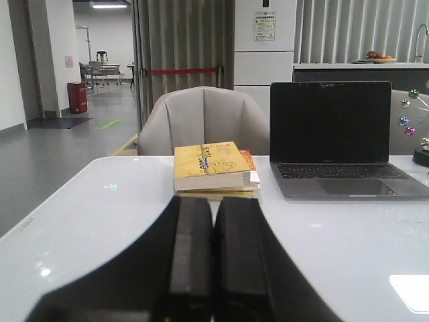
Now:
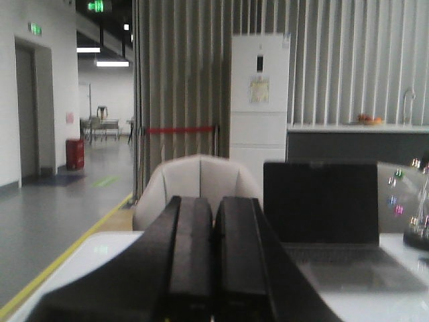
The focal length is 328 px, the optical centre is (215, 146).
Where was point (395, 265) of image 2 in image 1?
[404, 177]
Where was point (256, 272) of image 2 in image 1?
on the gripper
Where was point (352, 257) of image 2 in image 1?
[360, 173]
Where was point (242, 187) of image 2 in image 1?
[248, 116]
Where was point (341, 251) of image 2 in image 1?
[349, 169]
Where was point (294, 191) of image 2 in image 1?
[303, 110]
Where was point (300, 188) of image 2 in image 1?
[310, 107]
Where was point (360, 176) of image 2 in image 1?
[373, 93]
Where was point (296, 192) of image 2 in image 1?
[305, 112]
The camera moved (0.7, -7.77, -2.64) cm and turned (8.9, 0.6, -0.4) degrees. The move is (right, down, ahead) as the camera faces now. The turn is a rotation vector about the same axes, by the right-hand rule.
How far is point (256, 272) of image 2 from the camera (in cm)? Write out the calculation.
In image 1: it moves with the camera, so can't triangulate
Depth by eye ≈ 7.6 cm
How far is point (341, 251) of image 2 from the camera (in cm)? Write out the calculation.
In image 1: (349, 169)
Lens distortion: small
Corrected for the turn = (349, 169) rotated by (-8.9, -0.6, 0.4) degrees = (348, 222)
Parallax in y = 222 − 251 = -29 px
Pixels from centre = 222 − 146 = 76 px
Depth = (focal length × move down − pixels from centre × move ahead) ÷ parallax = (328 × (-7.77) − 76 × (-2.64)) ÷ (-29) = (-2548.56 − (-200.64)) ÷ (-29) = -2347.92 ÷ (-29) = 81.0 cm
